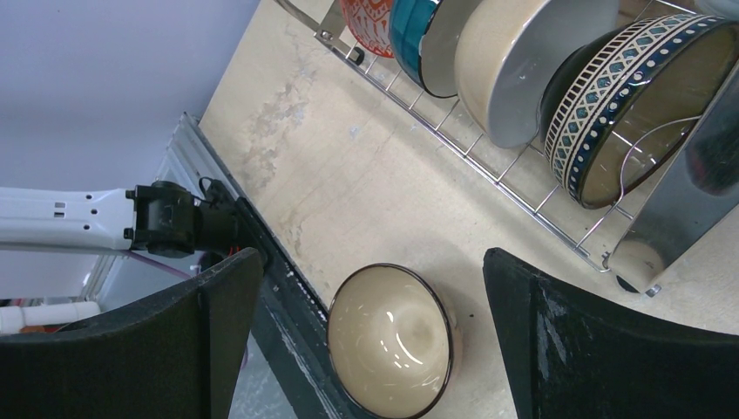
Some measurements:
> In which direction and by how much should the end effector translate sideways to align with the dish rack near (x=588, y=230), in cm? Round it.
Right by 17 cm
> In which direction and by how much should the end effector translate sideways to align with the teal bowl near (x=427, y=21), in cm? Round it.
Right by 3 cm
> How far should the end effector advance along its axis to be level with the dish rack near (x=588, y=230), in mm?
95 mm
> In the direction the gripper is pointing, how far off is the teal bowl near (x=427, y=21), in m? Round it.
0.17 m
